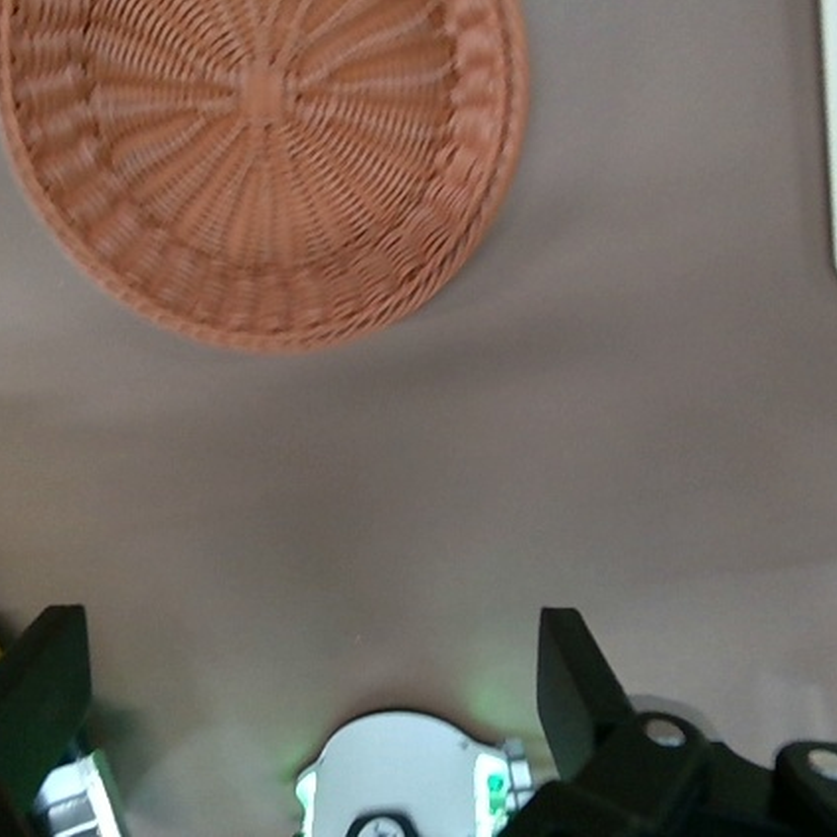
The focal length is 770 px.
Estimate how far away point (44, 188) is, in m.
0.442
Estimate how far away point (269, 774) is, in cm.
69.8
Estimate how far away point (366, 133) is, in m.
0.454
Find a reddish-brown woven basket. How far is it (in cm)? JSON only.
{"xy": [259, 87], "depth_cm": 44.7}
